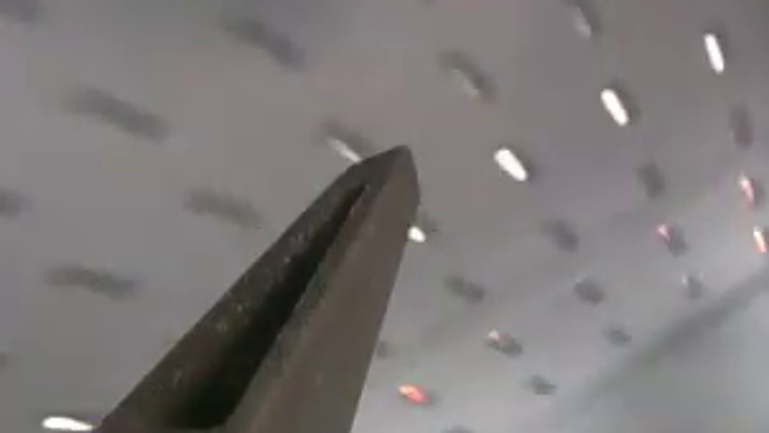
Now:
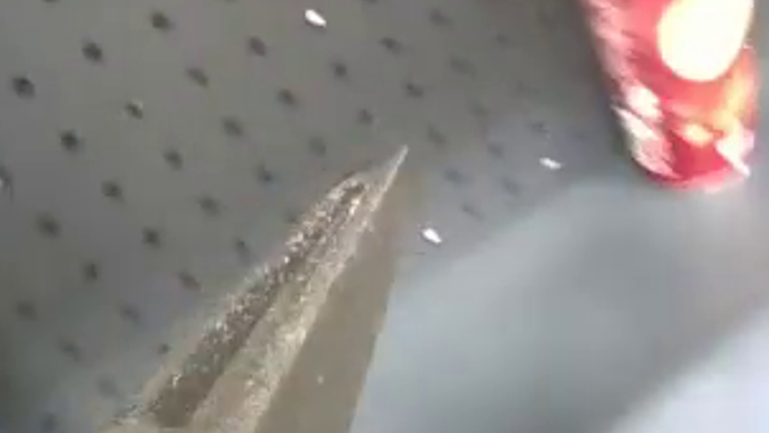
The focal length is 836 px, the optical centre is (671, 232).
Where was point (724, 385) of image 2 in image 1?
out of view
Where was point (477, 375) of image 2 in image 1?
out of view
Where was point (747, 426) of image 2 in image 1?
out of view
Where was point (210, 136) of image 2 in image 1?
[55, 304]
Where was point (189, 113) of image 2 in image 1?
out of view
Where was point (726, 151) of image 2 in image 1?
out of view
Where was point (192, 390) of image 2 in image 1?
on the gripper
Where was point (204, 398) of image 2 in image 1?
on the gripper
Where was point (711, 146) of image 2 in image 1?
out of view
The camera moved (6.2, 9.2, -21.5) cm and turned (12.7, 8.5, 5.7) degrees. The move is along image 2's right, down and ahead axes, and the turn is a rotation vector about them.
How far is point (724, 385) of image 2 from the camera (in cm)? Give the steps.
Same point in image 1: out of view, so can't triangulate
Depth by eye ~ 33.1 cm
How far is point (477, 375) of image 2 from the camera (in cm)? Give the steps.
Same point in image 1: out of view, so can't triangulate
Depth by eye ~ 35.4 cm
